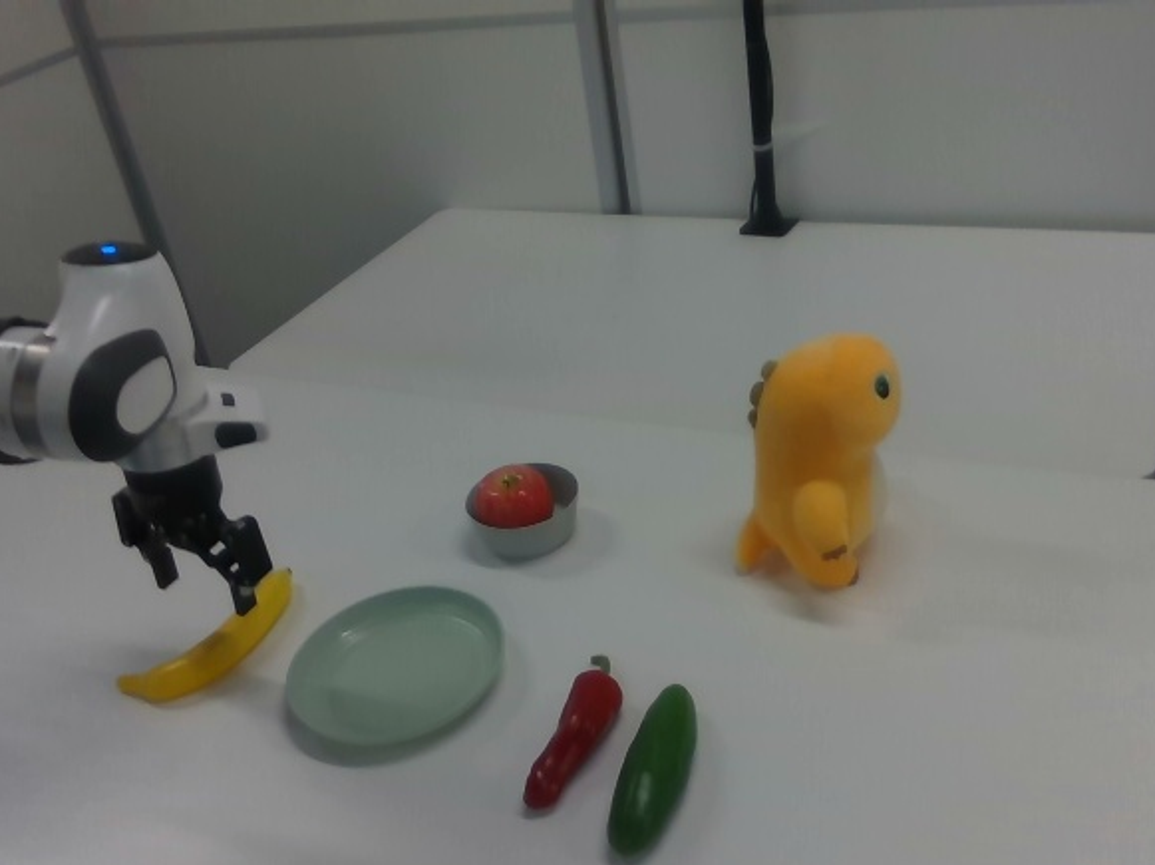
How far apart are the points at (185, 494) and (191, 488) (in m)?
0.007
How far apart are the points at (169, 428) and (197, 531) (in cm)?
11.9
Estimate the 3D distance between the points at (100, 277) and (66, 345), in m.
0.06
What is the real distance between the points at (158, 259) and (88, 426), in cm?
15.1
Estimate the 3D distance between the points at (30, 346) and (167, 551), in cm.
30.7
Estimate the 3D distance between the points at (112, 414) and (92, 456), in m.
0.04
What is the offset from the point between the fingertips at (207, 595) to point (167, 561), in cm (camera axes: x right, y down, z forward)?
-3.9, -3.1, 0.5
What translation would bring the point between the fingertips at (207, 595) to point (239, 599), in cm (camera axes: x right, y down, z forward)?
4.0, 0.0, -3.5
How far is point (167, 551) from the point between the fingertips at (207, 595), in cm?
5.6
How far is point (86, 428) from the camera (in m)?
0.86
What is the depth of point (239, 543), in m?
1.04
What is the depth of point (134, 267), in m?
0.90
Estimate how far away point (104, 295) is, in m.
0.89
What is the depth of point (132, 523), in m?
1.10
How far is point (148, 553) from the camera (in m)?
1.11
